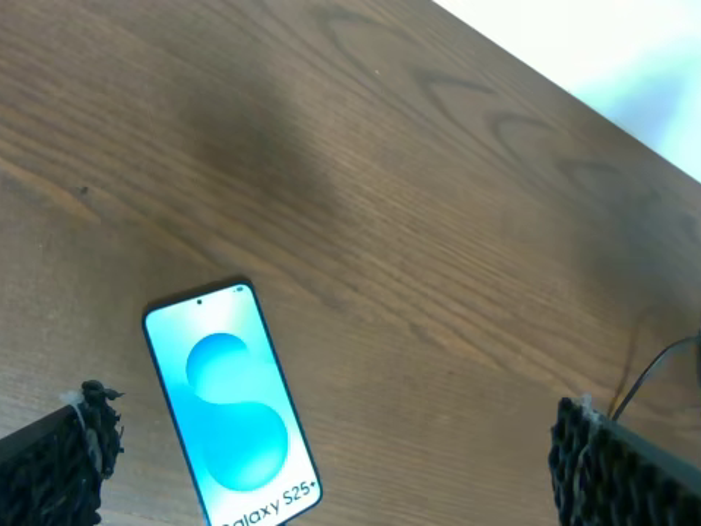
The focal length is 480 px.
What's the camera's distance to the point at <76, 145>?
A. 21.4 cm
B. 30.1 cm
B
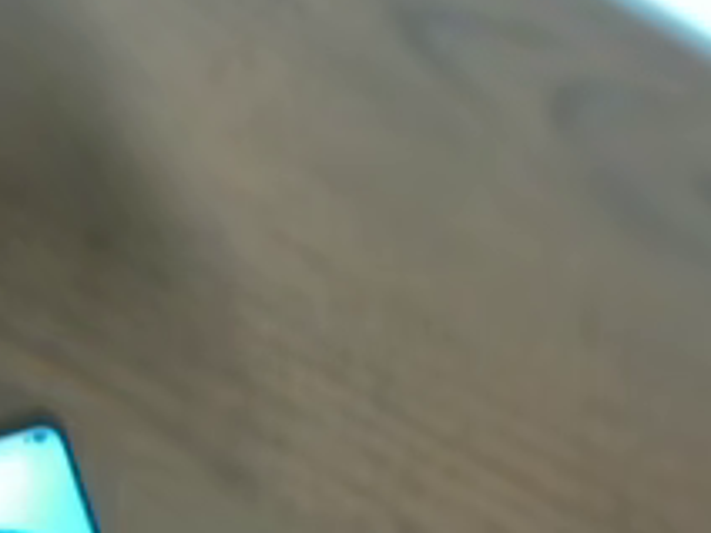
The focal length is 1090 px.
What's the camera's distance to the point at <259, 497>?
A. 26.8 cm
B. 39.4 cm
B
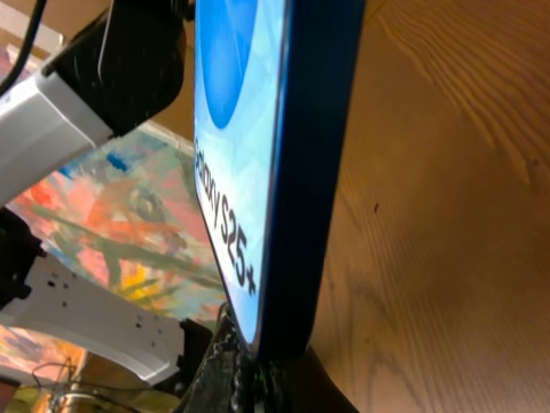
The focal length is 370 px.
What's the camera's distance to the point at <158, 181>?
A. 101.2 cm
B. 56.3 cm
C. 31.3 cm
A
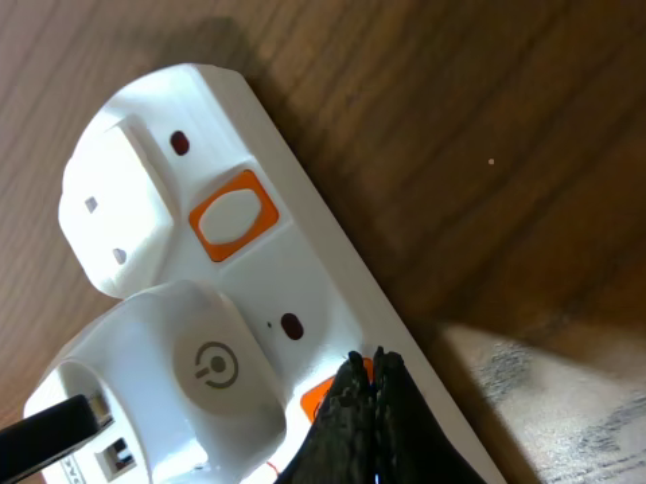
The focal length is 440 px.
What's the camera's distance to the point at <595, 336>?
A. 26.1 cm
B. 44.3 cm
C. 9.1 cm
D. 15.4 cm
C
